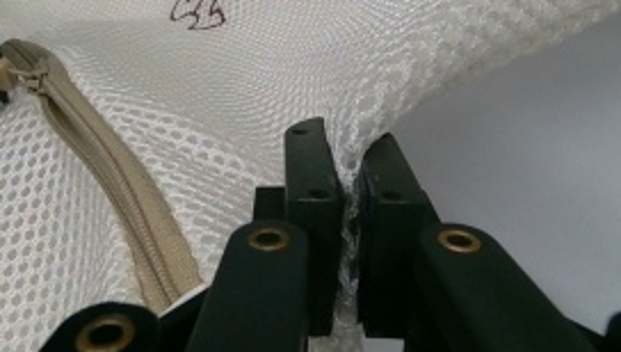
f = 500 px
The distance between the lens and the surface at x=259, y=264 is 7 centimeters.
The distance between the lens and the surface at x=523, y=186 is 18 centimeters.
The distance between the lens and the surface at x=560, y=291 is 16 centimeters.
